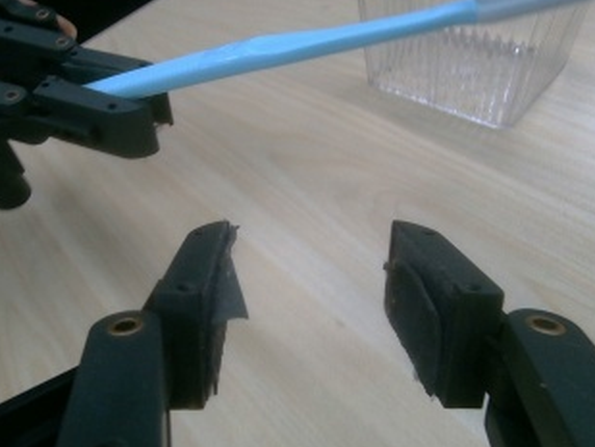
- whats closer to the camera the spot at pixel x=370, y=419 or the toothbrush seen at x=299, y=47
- The toothbrush seen at x=299, y=47
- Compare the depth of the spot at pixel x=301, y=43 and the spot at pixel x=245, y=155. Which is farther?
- The spot at pixel x=245, y=155
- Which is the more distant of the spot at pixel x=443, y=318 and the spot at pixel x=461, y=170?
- The spot at pixel x=461, y=170
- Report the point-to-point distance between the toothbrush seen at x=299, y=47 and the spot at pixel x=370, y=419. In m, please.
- 0.145 metres
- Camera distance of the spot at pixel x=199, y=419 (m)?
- 0.182 metres
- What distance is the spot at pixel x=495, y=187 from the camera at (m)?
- 0.224 metres
